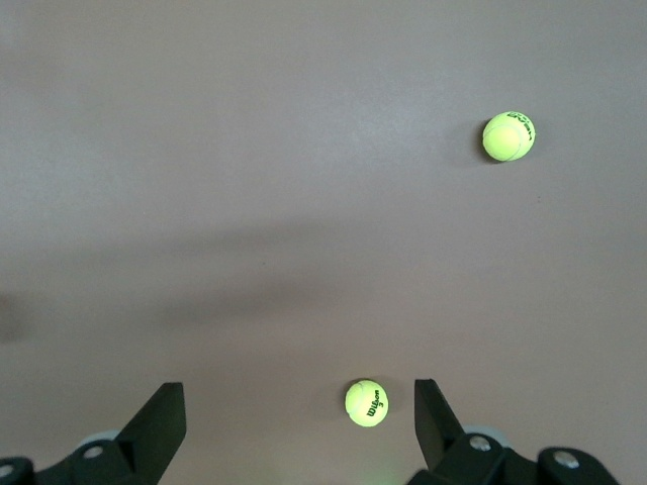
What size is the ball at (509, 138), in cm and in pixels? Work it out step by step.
Actual size ≈ 6.5 cm
Edges: (509, 111), (509, 160)
Size in the image = 160 − 111 = 49 px
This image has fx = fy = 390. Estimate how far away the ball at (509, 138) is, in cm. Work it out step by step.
Distance = focal length × actual size / size in the image = 390 × 6.5 / 49 = 51.7 cm
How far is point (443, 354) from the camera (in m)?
0.636
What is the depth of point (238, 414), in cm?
65.9
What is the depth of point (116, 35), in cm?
55.6
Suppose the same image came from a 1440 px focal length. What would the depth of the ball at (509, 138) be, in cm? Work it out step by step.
Distance = focal length × actual size / size in the image = 1440 × 6.5 / 49 = 191.0 cm
